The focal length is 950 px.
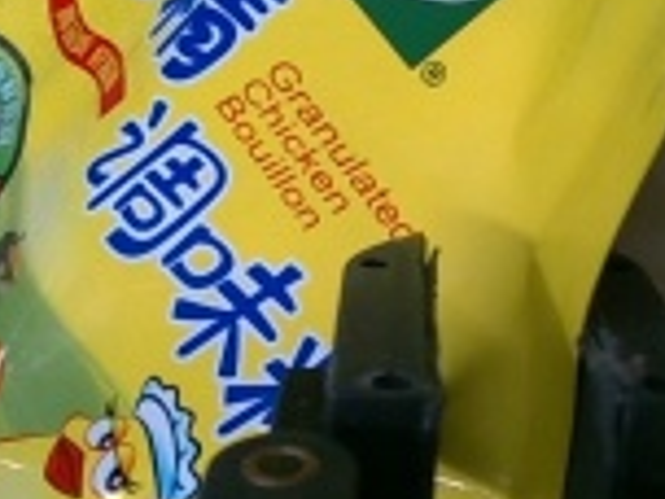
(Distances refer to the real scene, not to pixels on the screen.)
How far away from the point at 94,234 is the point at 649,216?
7.0 cm

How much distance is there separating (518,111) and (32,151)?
7.3 cm

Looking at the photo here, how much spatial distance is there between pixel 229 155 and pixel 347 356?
0.141 ft

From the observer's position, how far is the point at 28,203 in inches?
5.20

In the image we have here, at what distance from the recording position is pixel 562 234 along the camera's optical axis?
8.9 cm

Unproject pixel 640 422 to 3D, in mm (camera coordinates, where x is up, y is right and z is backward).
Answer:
(-13, 23, -69)

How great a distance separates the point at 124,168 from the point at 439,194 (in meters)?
0.04

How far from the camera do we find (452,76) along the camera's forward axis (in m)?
0.10

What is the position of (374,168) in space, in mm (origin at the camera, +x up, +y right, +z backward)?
(9, 5, -101)

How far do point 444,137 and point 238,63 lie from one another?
3.1 cm

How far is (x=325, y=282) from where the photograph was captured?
3.97 inches

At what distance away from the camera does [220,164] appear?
0.11 meters

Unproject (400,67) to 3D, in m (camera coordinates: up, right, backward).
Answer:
(0.020, 0.008, -0.103)

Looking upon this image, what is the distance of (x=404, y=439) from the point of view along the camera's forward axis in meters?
0.07

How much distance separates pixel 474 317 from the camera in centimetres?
9.2

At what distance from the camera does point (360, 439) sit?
2.79 inches

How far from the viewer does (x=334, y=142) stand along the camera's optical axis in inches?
4.11

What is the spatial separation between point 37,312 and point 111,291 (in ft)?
0.04
